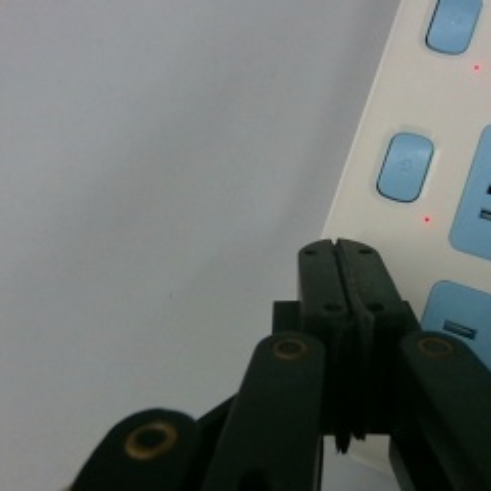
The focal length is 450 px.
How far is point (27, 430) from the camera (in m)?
0.17
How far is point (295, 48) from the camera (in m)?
0.16
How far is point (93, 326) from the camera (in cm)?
16.7
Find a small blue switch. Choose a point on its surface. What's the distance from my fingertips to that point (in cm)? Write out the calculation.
Where the fingertips would meet: pixel (336, 275), depth ≈ 11.4 cm
Small blue switch: pixel (404, 166), depth ≈ 11.7 cm
Forward = object depth − fingertip depth = 11.7 − 11.4 = 0.3 cm
Right of the fingertips ≈ 1.8 cm
Down from the fingertips ≈ -2.8 cm
Straight-line distance = √(forward² + right² + down²) = √(0.3² + 1.8² + (-2.8)²) = 3.3 cm
